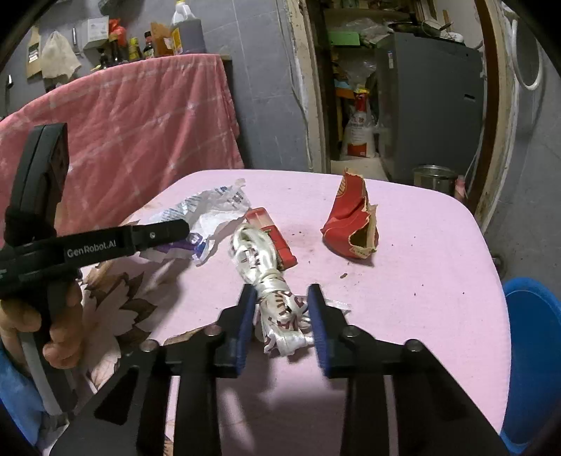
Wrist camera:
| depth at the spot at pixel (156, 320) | 5.4 inches |
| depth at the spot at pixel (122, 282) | 6.8 inches |
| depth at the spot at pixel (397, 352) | 2.5 inches |
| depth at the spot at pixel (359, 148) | 55.3 inches |
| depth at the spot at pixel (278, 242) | 6.9 inches |
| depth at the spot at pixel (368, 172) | 49.8 inches |
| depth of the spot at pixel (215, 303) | 5.8 inches |
